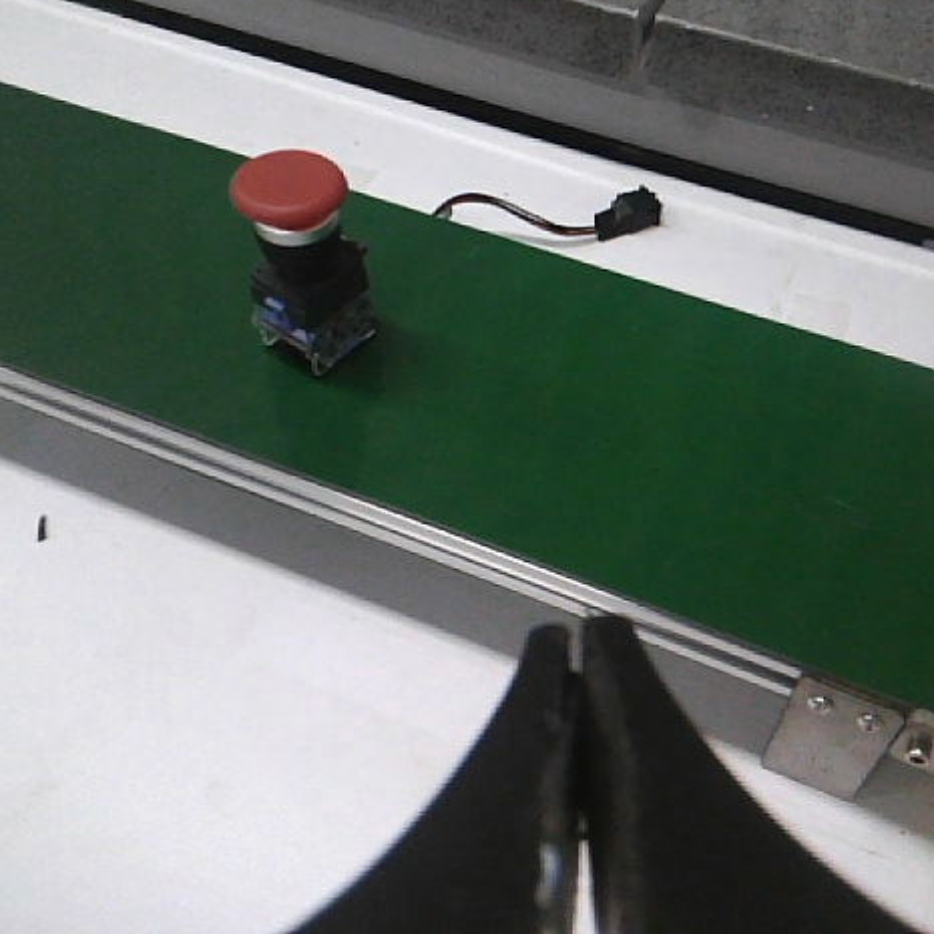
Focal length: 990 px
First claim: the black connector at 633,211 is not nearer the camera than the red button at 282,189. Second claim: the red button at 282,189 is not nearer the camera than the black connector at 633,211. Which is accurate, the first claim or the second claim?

The first claim

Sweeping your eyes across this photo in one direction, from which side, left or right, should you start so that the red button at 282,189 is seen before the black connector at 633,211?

Left

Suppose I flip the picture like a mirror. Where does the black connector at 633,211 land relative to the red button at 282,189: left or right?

Left

